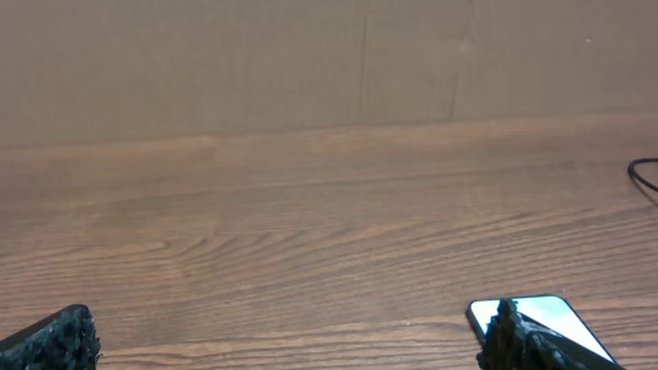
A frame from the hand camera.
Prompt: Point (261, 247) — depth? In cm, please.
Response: 38.0

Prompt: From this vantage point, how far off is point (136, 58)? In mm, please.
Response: 539

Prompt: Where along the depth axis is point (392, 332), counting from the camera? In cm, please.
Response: 30.1

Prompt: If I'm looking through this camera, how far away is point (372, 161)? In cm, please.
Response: 53.2

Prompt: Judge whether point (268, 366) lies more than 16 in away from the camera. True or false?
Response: False.

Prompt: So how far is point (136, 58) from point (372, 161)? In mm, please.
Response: 346

